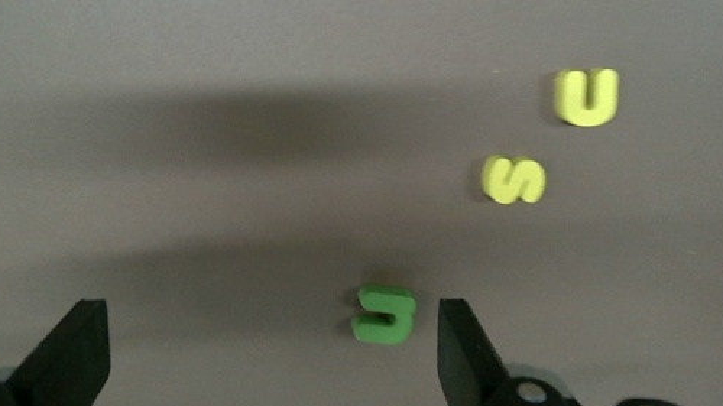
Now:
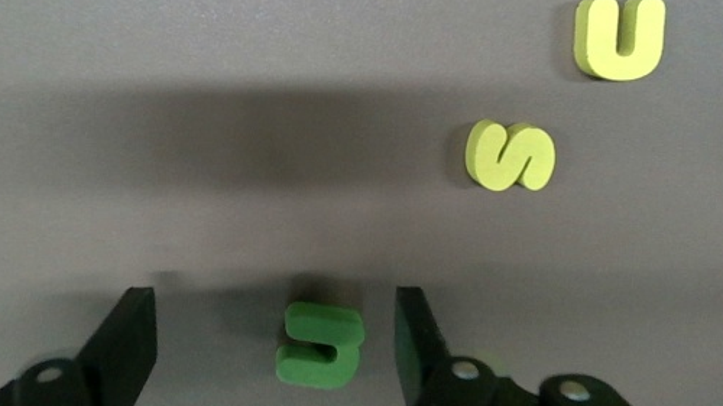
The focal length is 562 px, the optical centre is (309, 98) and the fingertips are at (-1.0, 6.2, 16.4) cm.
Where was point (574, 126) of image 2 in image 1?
[556, 157]
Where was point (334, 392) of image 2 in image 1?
[396, 346]
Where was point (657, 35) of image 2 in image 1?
[613, 96]
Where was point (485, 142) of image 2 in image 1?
[496, 170]
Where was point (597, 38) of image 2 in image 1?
[571, 97]
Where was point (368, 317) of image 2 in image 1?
[416, 292]
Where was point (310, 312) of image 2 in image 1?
[377, 290]
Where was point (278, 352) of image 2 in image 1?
[354, 319]
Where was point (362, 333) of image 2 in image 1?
[413, 304]
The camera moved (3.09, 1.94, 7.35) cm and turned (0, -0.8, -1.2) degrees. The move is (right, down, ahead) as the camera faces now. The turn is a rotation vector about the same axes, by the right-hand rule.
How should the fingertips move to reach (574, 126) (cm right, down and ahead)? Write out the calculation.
In image 1: (556, 157)
Lens distortion: small
Without the rotation = (556, 157) rotated by (0, 0.8, 1.2) degrees = (564, 163)
Disparity in y = 163 − 126 = 37 px
Pixels from centre = 163 − 98 = 65 px
Depth = (focal length × move down − pixels from centre × move ahead) ÷ disparity = (562 × 1.94 − 65 × 7.35) ÷ 37 = (1090.28 − 477.75) ÷ 37 = 612.53 ÷ 37 = 16.6 cm
Right of the camera = (x − centre x) × depth ÷ focal length = (574 − 309) × 16.6 ÷ 562 = 7.8 cm
Down from the camera = (y − centre y) × depth ÷ focal length = (126 − 98) × 16.6 ÷ 562 = 0.8 cm
From the fingertips = (right, down, depth) − fingertips = (7.8, 0.8, 16.6) − (-1.0, 6.2, 16.4) = (8.8, -5.4, 0.2) cm
Would closing now pinch that exact spot? no
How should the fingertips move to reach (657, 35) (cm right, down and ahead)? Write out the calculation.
In image 1: (613, 96)
Lens distortion: small
Without the rotation = (613, 96) rotated by (0, 0.8, 1.2) degrees = (623, 102)
Disparity in y = 102 − 35 = 67 px
Pixels from centre = 102 − 98 = 4 px
Depth = (focal length × move down − pixels from centre × move ahead) ÷ disparity = (562 × 1.94 − 4 × 7.35) ÷ 67 = (1090.28 − 29.4) ÷ 67 = 1060.88 ÷ 67 = 15.8 cm
Right of the camera = (x − centre x) × depth ÷ focal length = (657 − 309) × 15.8 ÷ 562 = 9.8 cm
Down from the camera = (y − centre y) × depth ÷ focal length = (35 − 98) × 15.8 ÷ 562 = -1.8 cm
From the fingertips = (right, down, depth) − fingertips = (9.8, -1.8, 15.8) − (-1.0, 6.2, 16.4) = (10.8, -8.0, -0.6) cm
Would closing now pinch that exact spot? no
